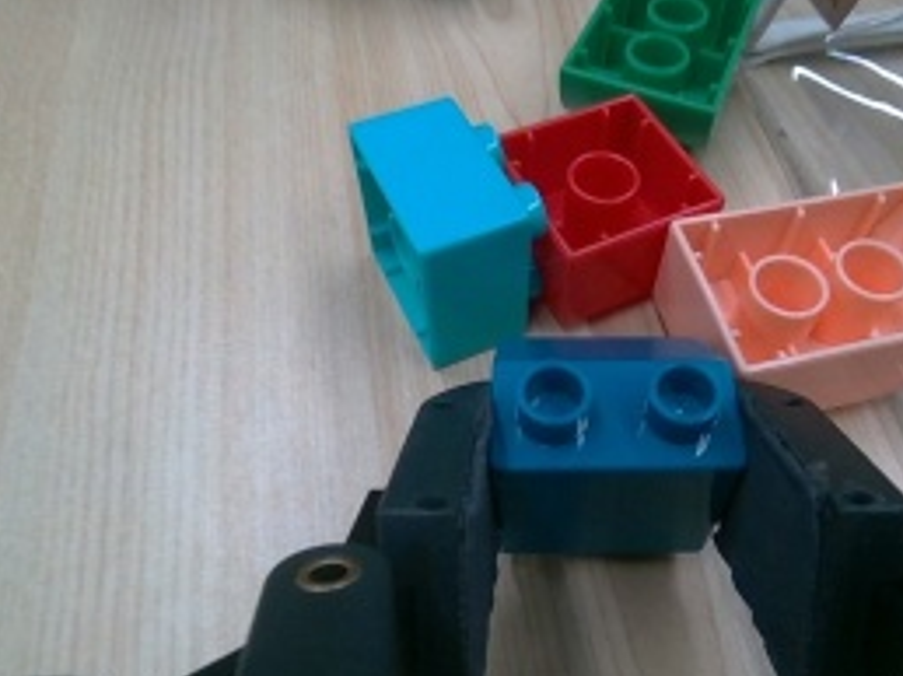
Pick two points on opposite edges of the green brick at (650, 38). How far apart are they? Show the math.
True size ≈ 3.2 cm
Endpoints: (592, 18), (738, 68)
Size in pixels = √((738 − 592)² + (68 − 18)²) = 154 px
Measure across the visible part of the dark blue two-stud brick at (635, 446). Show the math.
True size ≈ 2.9 cm
Endpoints: (495, 446), (743, 446)
Size in pixels = 743 − 495 = 248 px
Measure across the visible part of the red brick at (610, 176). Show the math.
True size ≈ 3.6 cm
Endpoints: (590, 110), (646, 294)
Size in pixels = √((646 − 590)² + (294 − 110)²) = 192 px
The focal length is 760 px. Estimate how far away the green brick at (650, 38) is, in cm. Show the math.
Distance = focal length × true size / size in pixels = 760 × 3.2 / 154 = 15.8 cm
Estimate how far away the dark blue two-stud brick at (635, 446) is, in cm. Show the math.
Distance = focal length × true size / size in pixels = 760 × 2.9 / 248 = 8.9 cm
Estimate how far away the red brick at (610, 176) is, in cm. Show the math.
Distance = focal length × true size / size in pixels = 760 × 3.6 / 192 = 14.2 cm
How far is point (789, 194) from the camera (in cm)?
16.4
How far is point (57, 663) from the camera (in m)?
0.11
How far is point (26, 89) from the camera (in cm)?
17.2
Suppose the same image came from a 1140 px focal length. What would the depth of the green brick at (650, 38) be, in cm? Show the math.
Distance = focal length × true size / size in pixels = 1140 × 3.2 / 154 = 23.7 cm
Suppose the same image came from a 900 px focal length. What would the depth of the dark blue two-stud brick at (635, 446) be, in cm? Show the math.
Distance = focal length × true size / size in pixels = 900 × 2.9 / 248 = 10.5 cm
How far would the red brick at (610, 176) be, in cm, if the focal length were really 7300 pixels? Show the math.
Distance = focal length × true size / size in pixels = 7300 × 3.6 / 192 = 136.9 cm
